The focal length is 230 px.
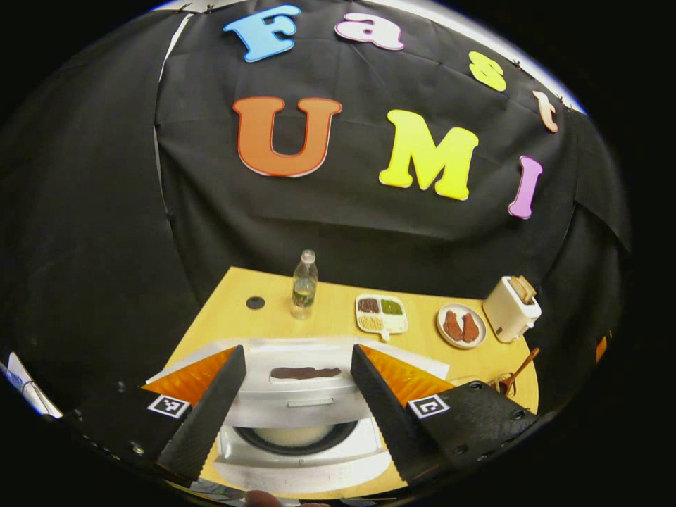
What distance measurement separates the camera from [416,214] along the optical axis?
707 mm

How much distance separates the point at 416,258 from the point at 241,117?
30.58 inches

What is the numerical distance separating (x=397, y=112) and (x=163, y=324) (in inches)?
46.96

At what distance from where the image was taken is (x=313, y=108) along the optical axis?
516 millimetres

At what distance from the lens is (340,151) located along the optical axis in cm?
59.6

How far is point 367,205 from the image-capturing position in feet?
2.271

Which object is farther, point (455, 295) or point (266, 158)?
point (455, 295)

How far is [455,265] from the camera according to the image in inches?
30.22

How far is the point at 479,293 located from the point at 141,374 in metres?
1.446

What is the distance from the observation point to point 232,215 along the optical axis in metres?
0.657

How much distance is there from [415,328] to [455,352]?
0.487 feet

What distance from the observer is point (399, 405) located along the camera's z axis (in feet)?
0.248

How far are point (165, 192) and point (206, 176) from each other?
17.2 cm

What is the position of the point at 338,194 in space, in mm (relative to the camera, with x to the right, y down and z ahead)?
(5, -203, 667)

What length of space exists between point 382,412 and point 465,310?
0.679 meters

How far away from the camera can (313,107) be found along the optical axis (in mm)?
514

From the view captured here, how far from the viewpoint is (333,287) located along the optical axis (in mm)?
679

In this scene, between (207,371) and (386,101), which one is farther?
(386,101)

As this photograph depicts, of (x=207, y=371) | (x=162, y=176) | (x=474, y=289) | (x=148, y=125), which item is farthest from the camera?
(x=474, y=289)

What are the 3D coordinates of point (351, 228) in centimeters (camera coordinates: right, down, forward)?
(4.5, -9.0, 71.6)

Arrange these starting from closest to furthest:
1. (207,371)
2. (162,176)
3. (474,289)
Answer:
(207,371) → (162,176) → (474,289)

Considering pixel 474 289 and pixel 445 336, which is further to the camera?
pixel 474 289

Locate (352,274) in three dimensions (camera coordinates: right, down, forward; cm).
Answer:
(5.4, 8.8, 81.3)
